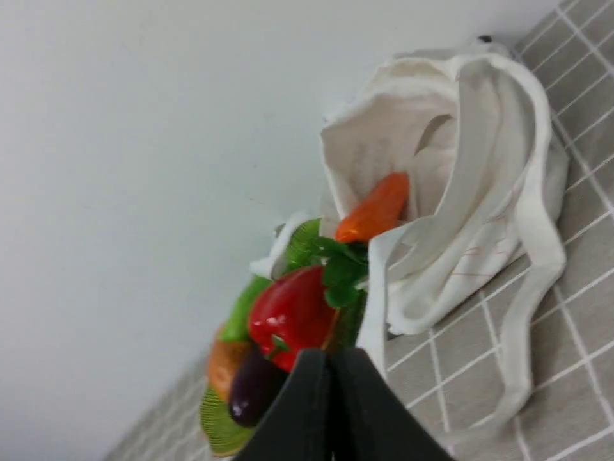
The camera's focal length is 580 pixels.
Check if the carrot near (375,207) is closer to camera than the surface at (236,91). Yes.
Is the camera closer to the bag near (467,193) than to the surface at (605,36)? Yes.
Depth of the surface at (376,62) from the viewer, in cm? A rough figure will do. 55cm.
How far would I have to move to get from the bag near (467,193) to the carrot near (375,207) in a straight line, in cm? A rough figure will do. 11cm.
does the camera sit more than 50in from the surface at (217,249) No.
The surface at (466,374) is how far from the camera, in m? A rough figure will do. 0.38m.
